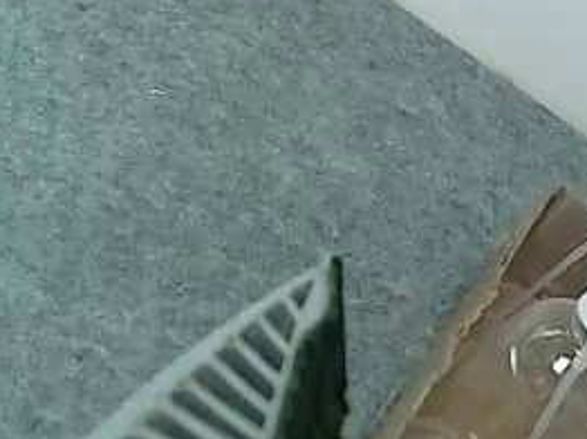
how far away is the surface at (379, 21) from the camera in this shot Around 51.0 cm
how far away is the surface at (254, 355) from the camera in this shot Around 11.2 cm
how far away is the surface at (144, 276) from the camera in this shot Around 37.1 cm
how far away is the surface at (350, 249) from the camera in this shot Around 41.7 cm
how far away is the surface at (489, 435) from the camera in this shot Around 38.9 cm
